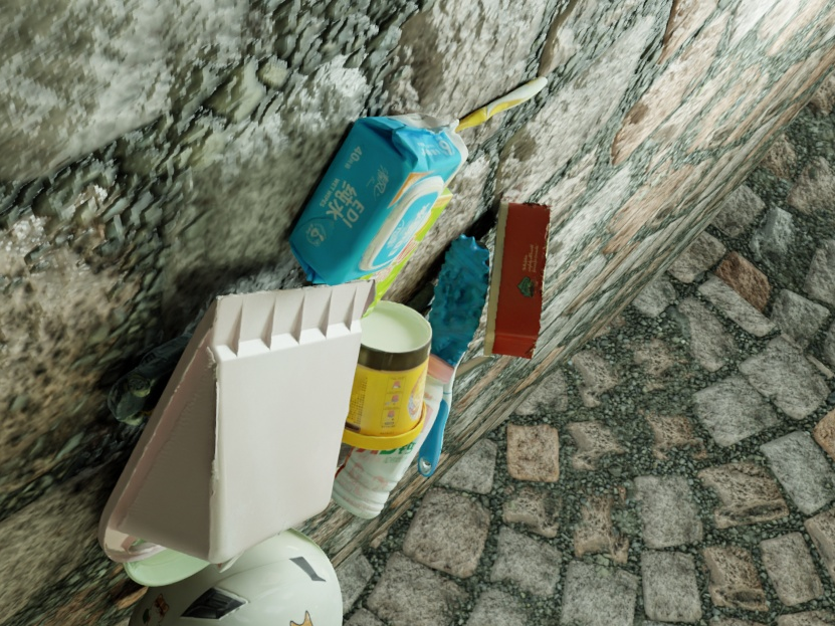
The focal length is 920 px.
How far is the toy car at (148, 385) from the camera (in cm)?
66.4
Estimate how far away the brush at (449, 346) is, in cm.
109.4
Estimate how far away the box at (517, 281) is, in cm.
105.3
